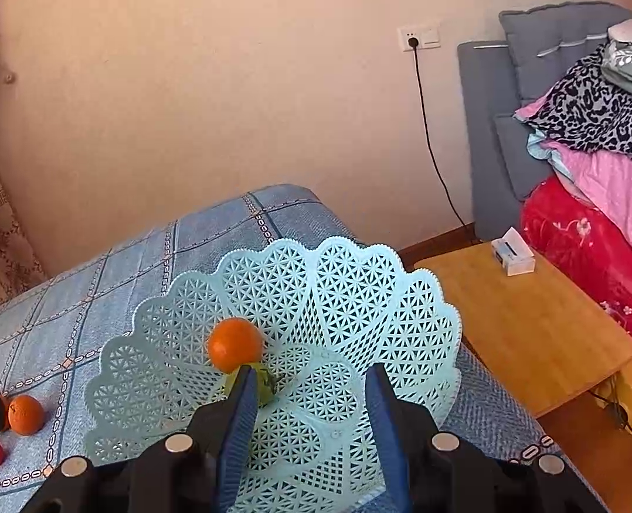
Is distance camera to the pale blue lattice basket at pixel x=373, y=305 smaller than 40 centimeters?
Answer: Yes.
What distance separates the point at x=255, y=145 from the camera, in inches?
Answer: 45.1 inches.
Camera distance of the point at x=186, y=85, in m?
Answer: 0.989 meters.
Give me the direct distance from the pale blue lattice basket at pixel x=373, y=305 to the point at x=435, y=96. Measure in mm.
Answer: 1271 millimeters.
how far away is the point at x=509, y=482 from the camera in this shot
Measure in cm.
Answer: 6.3 centimeters.
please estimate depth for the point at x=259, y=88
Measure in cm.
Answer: 106.5 centimeters.
